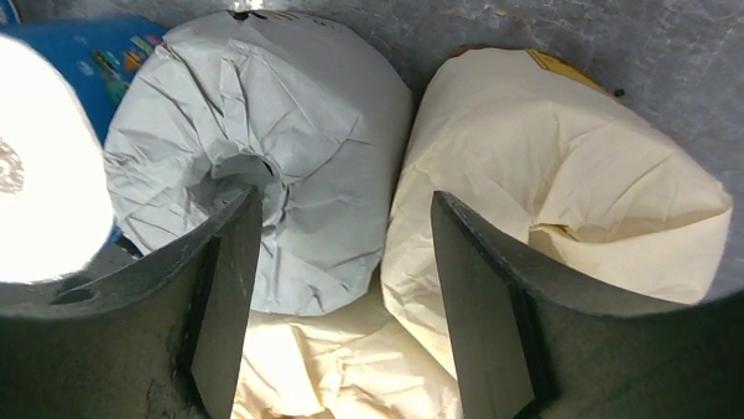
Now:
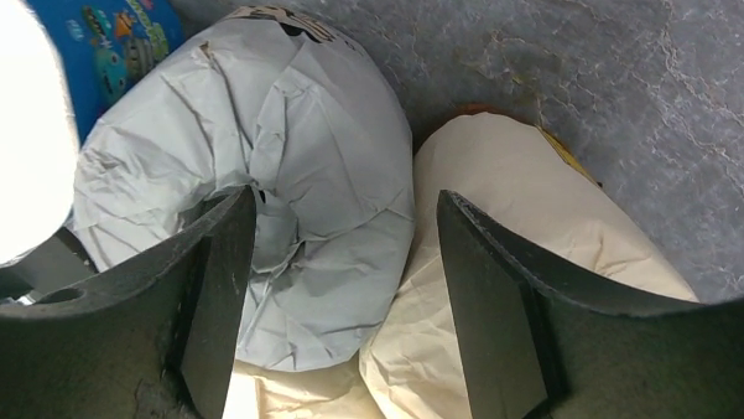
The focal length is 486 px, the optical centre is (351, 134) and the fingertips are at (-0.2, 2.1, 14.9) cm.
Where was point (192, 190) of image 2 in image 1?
[188, 164]
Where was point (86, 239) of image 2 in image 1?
[126, 230]
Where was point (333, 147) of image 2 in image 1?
[286, 97]
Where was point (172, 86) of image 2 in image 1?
[150, 83]
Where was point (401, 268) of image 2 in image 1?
[384, 194]
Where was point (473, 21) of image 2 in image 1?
out of view
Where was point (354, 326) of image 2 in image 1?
[357, 256]
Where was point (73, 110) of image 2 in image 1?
[94, 129]
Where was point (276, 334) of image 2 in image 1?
[297, 280]
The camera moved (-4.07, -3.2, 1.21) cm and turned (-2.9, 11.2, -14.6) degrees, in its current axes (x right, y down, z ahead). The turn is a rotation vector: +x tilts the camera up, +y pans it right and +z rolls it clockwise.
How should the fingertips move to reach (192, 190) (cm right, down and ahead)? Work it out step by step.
Same point in image 1: (188, 164)
Lens distortion: small
Without the rotation = (188, 164) rotated by (2.9, -11.2, 14.6) degrees = (75, 82)
Disparity in x = 75 - 192 = -117 px
Pixels from centre = 75 - 351 = -276 px
Depth = (focal length × move right - pixels from centre × move ahead) / disparity = (486 × (-4.07) - (-276) × 1.21) / (-117) = (-1978.02 - (-333.96)) / (-117) = -1644.06 / (-117) = 14.1 cm
Right of the camera = (x - centre x) × depth / focal length = (192 - 351) × 14.1 / 486 = -4.6 cm
Down from the camera = (y - centre y) × depth / focal length = (190 - 134) × 14.1 / 486 = 1.6 cm
Offset = (right, down, depth) - fingertips = (-4.6, 1.6, 14.1) - (-0.2, 2.1, 14.9) = (-4.4, -0.5, -0.8) cm
Would the fingertips close on that exact spot? maybe
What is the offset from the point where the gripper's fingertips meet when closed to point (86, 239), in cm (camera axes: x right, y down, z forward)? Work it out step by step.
Same point in image 1: (126, 230)
Lens distortion: small
Without the rotation = (126, 230) rotated by (2.9, -11.2, 14.6) degrees = (-17, 136)
Disparity in x = -17 - 86 = -103 px
Pixels from centre = -17 - 351 = -368 px
Depth = (focal length × move right - pixels from centre × move ahead) / disparity = (486 × (-4.07) - (-368) × 1.21) / (-103) = (-1978.02 - (-445.28)) / (-103) = -1532.74 / (-103) = 14.9 cm
Right of the camera = (x - centre x) × depth / focal length = (86 - 351) × 14.9 / 486 = -8.1 cm
Down from the camera = (y - centre y) × depth / focal length = (239 - 134) × 14.9 / 486 = 3.2 cm
Offset = (right, down, depth) - fingertips = (-8.1, 3.2, 14.9) - (-0.2, 2.1, 14.9) = (-7.9, 1.1, 0.0) cm
Would the fingertips close on that exact spot? no
